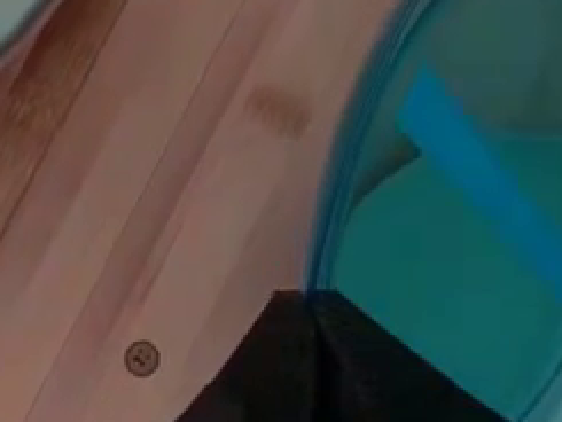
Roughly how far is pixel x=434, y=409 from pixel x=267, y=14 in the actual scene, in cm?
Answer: Around 14.6 cm.
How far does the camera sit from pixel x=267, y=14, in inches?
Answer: I'd estimate 7.8 in.
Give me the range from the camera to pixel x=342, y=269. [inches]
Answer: 4.8 in from the camera.
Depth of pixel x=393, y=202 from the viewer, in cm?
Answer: Looks like 12.8 cm.
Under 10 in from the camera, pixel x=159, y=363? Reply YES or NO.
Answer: YES
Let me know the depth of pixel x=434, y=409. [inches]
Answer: Approximately 2.8 in.
